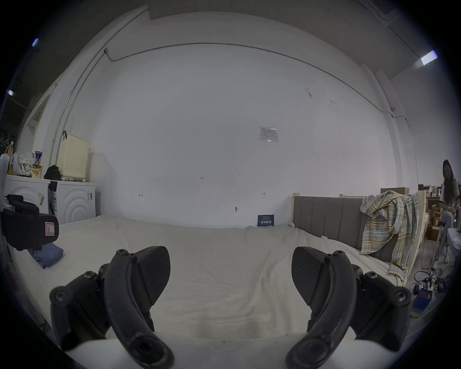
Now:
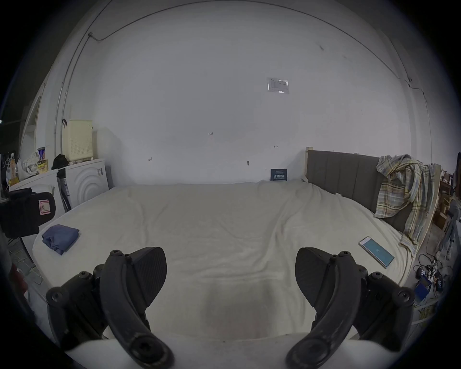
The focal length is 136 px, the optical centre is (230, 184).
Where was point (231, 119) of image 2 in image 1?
[222, 166]
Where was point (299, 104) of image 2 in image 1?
[287, 151]
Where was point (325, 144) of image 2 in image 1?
[311, 189]
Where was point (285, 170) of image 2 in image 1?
[272, 216]
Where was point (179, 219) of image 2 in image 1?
hidden
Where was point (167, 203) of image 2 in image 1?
[154, 243]
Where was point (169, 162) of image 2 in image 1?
[159, 201]
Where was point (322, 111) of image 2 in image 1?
[309, 157]
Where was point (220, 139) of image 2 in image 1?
[210, 184]
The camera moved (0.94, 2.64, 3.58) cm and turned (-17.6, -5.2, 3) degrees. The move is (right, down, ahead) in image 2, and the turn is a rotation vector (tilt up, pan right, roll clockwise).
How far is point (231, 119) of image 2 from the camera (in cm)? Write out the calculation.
Match in image 1: (222, 166)
Lens distortion: small
Without the rotation = (222, 166) rotated by (17.6, 5.2, -3) degrees = (232, 120)
Shift in x = 232 - 231 = 1 px, too small to triangulate
Depth by eye ≈ 116.7 cm
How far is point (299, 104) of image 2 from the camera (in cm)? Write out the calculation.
Match in image 1: (287, 151)
Lens distortion: too large to triangulate
Depth by eye ≈ 112.2 cm
